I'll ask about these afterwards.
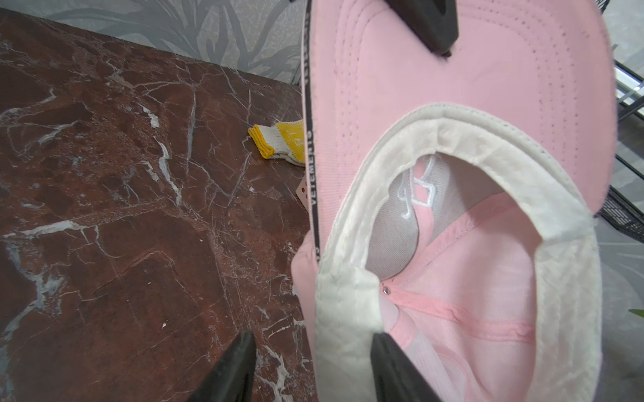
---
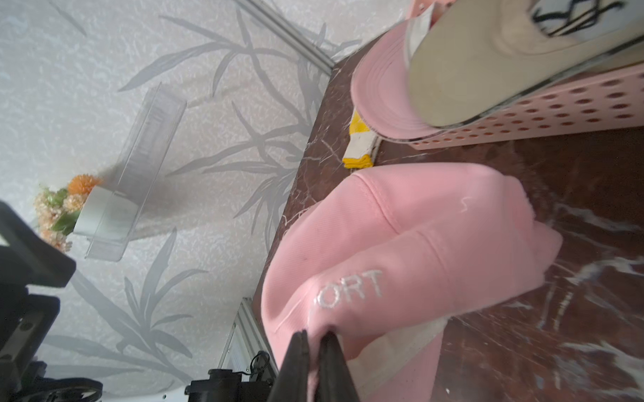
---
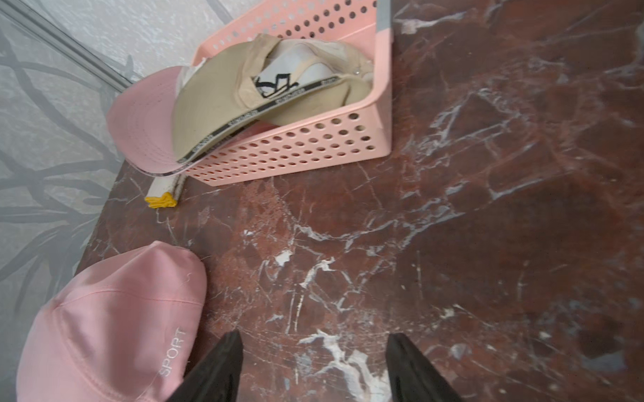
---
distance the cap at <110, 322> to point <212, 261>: 11.2 centimetres
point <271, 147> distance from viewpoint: 23.9 centimetres
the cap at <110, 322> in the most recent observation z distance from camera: 21.3 centimetres
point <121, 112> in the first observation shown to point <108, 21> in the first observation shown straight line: 27.7 centimetres
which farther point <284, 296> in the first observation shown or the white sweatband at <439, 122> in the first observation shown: point <284, 296> in the first observation shown
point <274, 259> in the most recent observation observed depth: 26.2 centimetres
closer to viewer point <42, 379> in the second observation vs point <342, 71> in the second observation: point <42, 379> in the second observation
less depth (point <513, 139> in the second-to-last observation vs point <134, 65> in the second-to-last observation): point <513, 139> in the second-to-last observation
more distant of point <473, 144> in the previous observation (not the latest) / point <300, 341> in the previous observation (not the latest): point <473, 144> in the previous observation (not the latest)
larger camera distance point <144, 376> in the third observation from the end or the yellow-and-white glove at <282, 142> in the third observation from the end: the yellow-and-white glove at <282, 142> in the third observation from the end
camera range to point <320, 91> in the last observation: 18.6 centimetres
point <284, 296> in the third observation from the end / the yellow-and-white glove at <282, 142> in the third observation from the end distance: 29.4 centimetres
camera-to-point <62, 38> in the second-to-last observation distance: 46.7 centimetres
